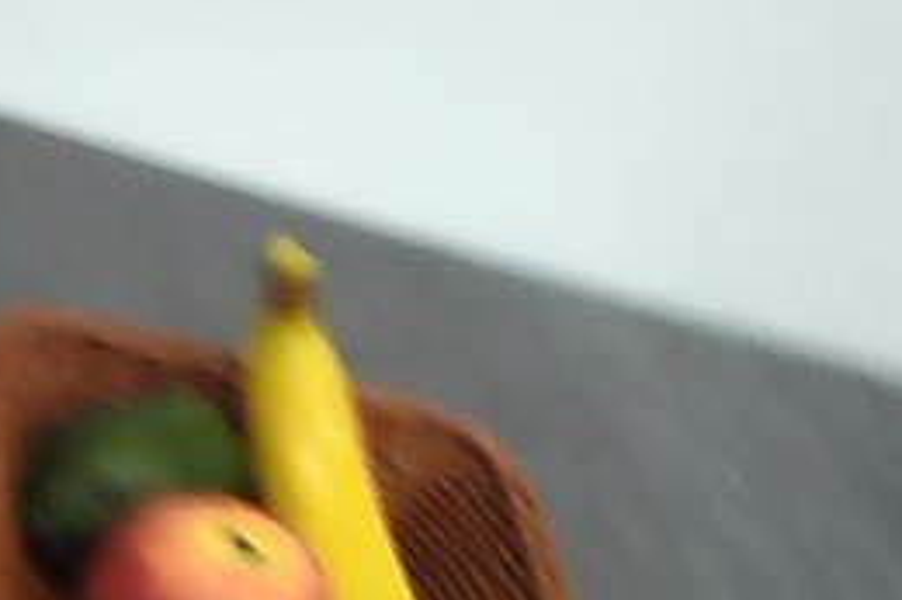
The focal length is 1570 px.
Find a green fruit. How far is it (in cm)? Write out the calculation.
Position in the image: (140, 449)
Edge pixels: (26, 514), (229, 424)
Span in pixels = sqrt((229 - 26)^2 + (514 - 424)^2) = 222 px
True span ≈ 7.1 cm
Depth = focal length * true span / span in pixels = 1570 * 7.1 / 222 = 50.2 cm
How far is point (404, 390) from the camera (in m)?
0.685
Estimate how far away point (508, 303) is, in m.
0.797
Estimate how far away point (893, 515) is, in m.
0.764
